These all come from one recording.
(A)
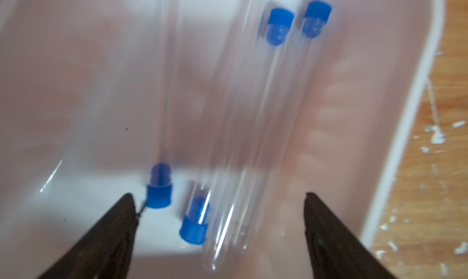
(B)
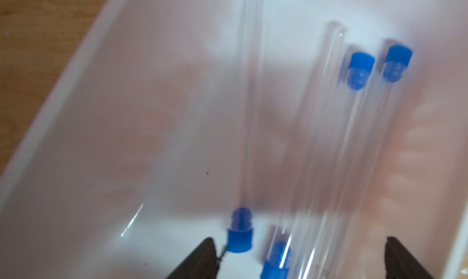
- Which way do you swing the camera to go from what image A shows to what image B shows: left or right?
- left
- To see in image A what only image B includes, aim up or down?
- up
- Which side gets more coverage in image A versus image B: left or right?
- right
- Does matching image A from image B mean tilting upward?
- no
